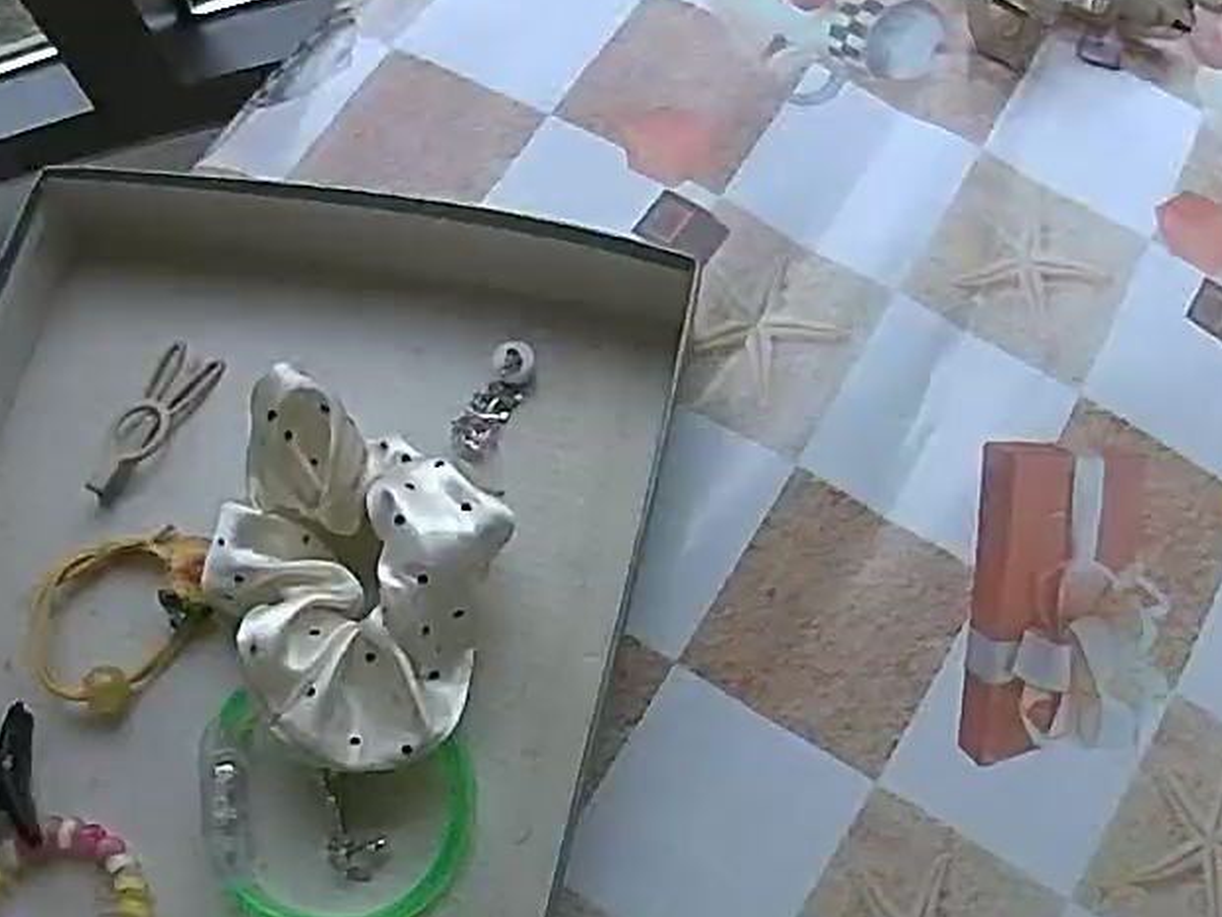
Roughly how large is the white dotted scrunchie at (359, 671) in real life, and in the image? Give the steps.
Real size ≈ 8.2 cm
Opposite edges: (300, 751), (390, 439)
Size in pixels = √((390 - 300)² + (751 - 439)²) = 325 px
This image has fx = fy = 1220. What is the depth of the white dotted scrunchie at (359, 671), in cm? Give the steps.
Depth = focal length · real size / size in pixels = 1220 · 8.2 / 325 = 30.8 cm
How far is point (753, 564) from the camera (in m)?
0.33
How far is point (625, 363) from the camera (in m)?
0.34
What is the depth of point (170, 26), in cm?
82.4
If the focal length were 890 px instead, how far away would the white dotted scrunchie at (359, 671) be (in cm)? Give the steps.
Depth = focal length · real size / size in pixels = 890 · 8.2 / 325 = 22.5 cm
